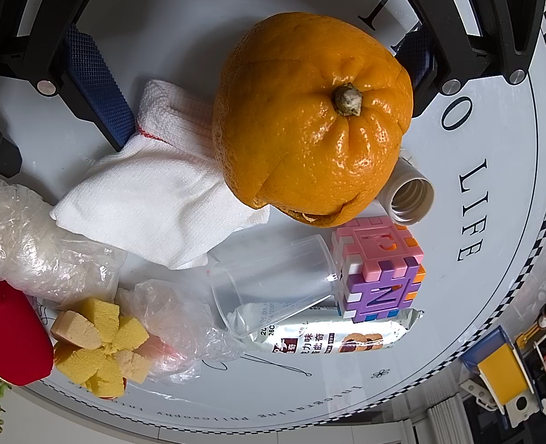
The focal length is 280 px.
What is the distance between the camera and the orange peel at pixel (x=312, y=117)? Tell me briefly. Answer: Close to 6 centimetres.
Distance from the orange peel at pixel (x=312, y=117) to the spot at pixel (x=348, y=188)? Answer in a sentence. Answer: It's about 2 centimetres.
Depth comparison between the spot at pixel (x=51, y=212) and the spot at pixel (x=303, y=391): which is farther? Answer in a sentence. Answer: That's the spot at pixel (x=303, y=391).
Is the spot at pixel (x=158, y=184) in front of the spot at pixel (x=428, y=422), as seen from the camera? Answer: yes
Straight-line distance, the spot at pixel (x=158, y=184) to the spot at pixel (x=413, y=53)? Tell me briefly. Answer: About 10 centimetres apart.
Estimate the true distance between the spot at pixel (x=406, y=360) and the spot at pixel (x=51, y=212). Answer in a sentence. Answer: My estimate is 35 centimetres.
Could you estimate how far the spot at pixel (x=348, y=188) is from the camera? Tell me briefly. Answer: Estimated at 7 centimetres.
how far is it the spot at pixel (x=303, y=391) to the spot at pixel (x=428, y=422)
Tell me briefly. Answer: 363 centimetres or so.
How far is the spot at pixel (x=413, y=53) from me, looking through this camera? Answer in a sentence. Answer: It's about 7 centimetres away.
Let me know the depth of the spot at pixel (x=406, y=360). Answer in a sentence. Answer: Its depth is about 27 centimetres.
